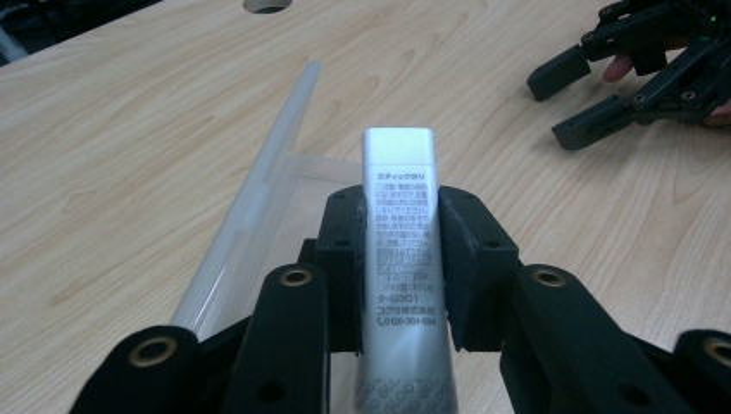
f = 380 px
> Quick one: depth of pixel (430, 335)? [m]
0.085 m
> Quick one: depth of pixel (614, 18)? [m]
0.254 m
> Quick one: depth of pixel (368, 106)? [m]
0.285 m
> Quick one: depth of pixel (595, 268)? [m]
0.204 m
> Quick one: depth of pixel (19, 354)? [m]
0.181 m
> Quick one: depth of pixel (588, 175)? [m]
0.242 m
